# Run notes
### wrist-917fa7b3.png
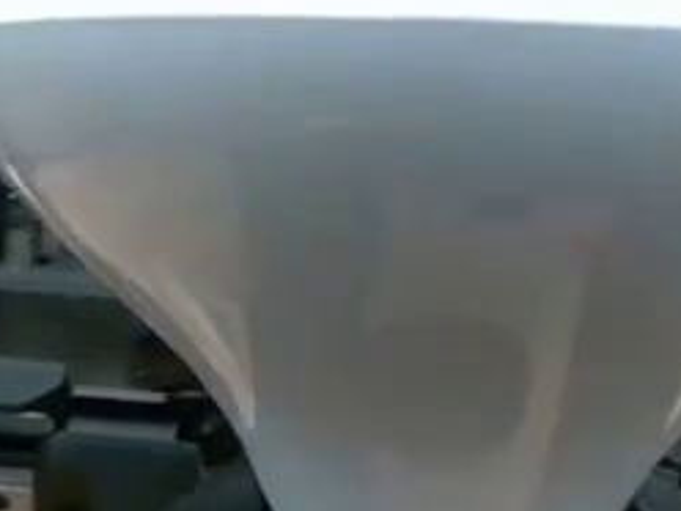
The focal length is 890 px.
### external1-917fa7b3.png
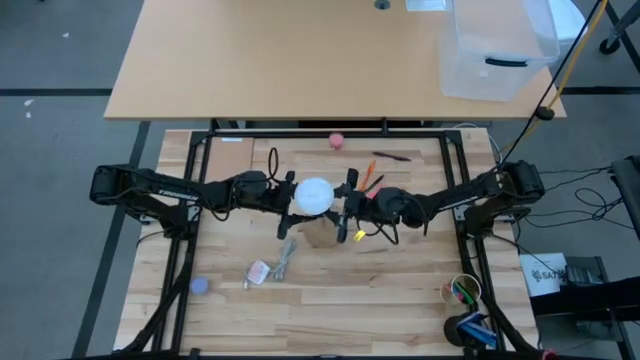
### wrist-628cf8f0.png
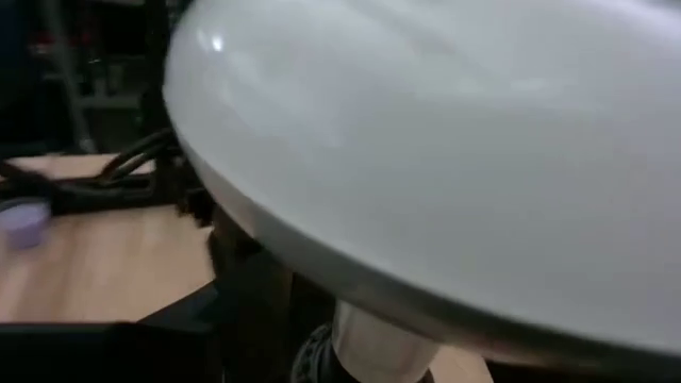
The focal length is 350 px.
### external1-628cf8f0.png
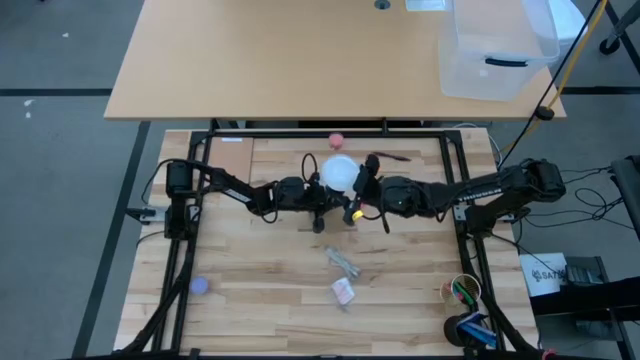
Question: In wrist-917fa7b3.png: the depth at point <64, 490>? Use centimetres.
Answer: 18 centimetres

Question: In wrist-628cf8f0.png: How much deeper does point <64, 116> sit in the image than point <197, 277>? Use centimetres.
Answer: 158 centimetres

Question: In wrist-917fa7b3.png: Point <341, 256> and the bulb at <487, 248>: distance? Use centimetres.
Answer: 1 centimetre

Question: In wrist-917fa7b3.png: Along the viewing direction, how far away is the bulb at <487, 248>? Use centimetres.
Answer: 6 centimetres

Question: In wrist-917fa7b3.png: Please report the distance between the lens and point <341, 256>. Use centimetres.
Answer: 6 centimetres

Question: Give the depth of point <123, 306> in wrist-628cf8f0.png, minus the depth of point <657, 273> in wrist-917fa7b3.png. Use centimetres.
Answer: 31 centimetres

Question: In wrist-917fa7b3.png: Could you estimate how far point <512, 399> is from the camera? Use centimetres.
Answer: 7 centimetres

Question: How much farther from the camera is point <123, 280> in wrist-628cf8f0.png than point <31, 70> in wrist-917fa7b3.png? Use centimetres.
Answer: 34 centimetres

